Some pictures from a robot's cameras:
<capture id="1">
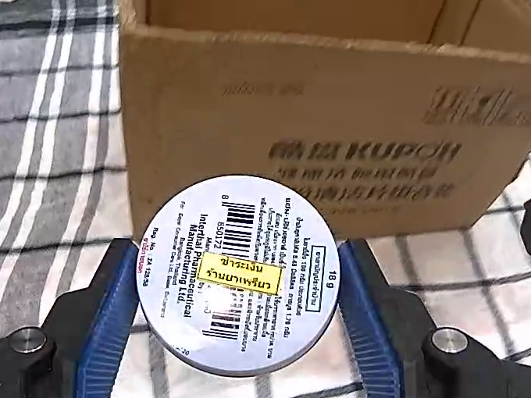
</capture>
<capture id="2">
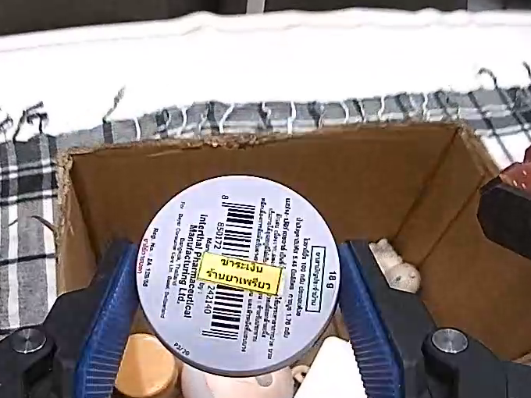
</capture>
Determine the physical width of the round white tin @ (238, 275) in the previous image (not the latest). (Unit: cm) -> 4.8 centimetres
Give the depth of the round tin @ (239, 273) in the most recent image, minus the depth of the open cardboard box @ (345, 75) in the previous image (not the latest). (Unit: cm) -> -8.4 centimetres
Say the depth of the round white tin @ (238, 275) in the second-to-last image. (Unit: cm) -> 10.8 centimetres
